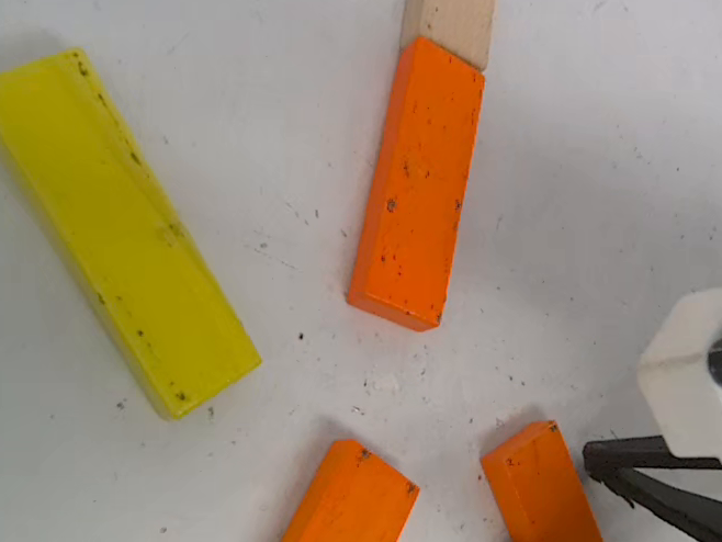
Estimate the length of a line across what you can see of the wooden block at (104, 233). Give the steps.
Physical size ≈ 2.9 cm
Endpoints: (64, 257), (167, 198)
Apparent size = √((167 - 64)² + (257 - 198)²) = 119 px
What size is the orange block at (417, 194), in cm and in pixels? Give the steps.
Physical size ≈ 9.0 cm
Endpoints: (392, 319), (447, 52)
Apparent size = √((447 - 392)² + (319 - 52)²) = 273 px
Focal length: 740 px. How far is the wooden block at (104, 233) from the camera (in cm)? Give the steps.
Depth = focal length · physical size / apparent size = 740 · 2.9 / 119 = 18.0 cm
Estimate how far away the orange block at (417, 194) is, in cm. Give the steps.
Depth = focal length · physical size / apparent size = 740 · 9.0 / 273 = 24.4 cm
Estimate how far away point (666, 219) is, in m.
0.330
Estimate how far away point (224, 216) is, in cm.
21.7
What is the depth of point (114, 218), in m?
0.187
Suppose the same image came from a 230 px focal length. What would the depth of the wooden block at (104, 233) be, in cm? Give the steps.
Depth = focal length · physical size / apparent size = 230 · 2.9 / 119 = 5.6 cm
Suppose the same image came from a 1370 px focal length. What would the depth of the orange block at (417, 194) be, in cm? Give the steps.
Depth = focal length · physical size / apparent size = 1370 · 9.0 / 273 = 45.2 cm
